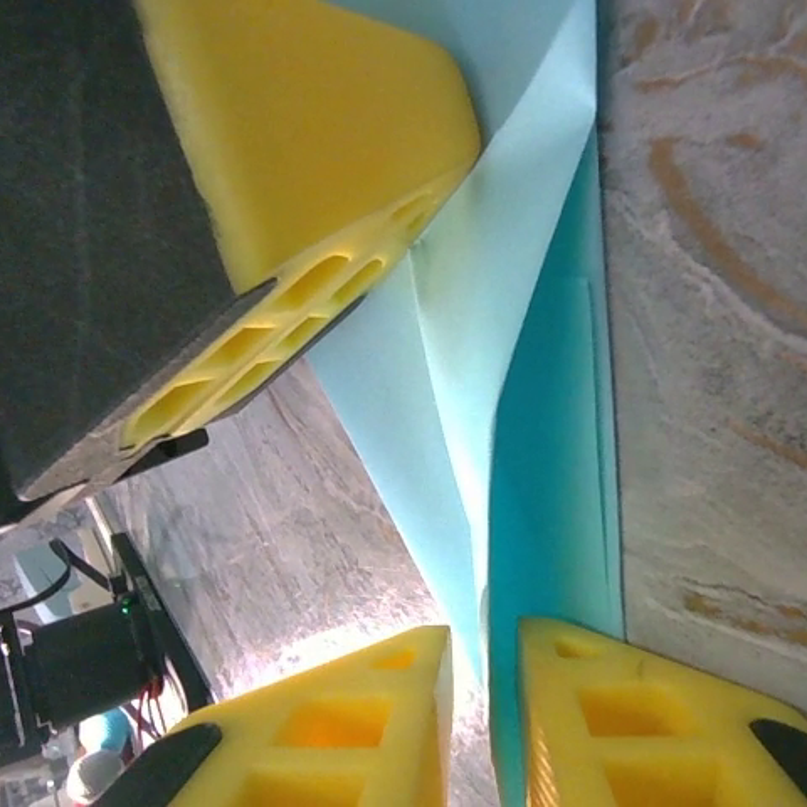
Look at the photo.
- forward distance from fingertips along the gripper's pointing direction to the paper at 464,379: 2.0 cm
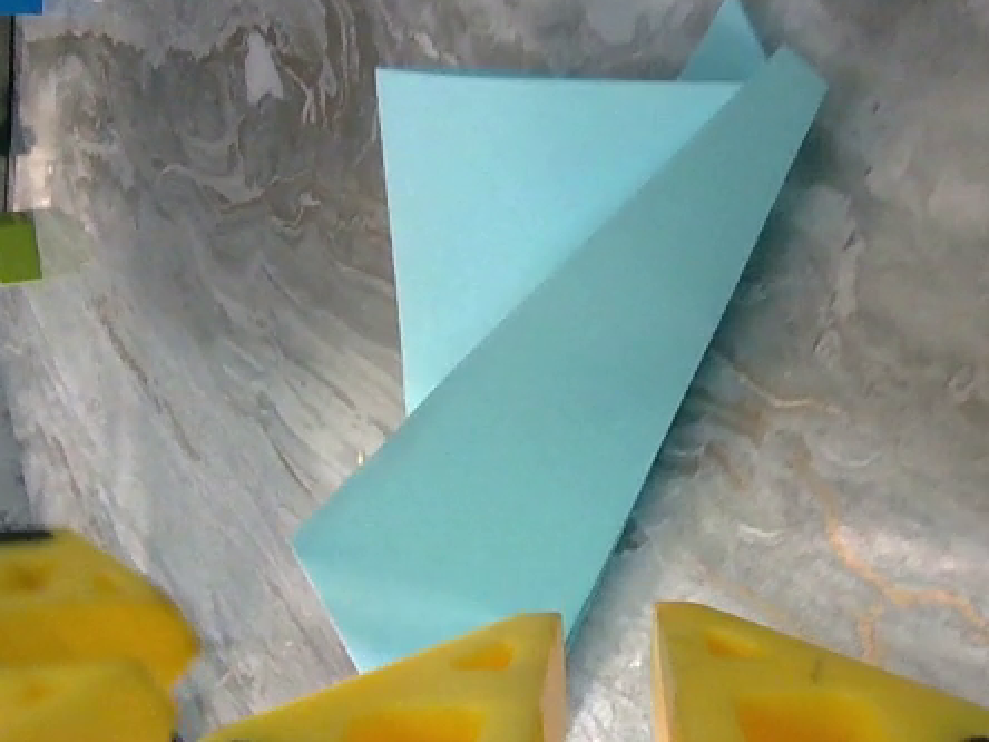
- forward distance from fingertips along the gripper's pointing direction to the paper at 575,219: 6.2 cm
